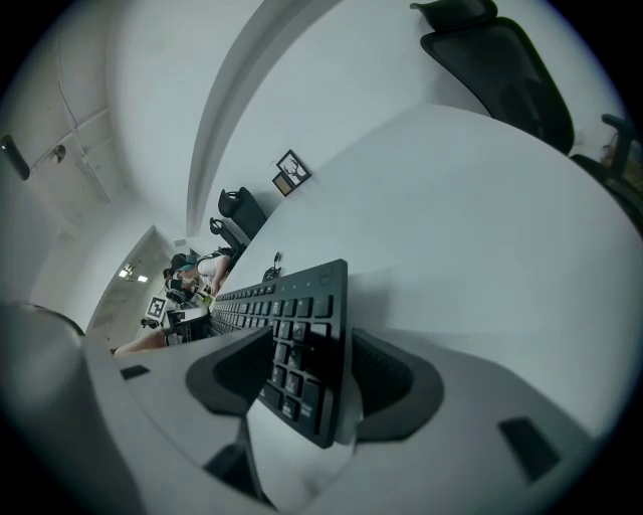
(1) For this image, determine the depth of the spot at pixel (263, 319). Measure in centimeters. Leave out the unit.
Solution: 12.9
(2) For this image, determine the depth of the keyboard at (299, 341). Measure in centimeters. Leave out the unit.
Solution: 9.9
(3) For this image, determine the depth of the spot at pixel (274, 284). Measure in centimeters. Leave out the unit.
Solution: 13.8
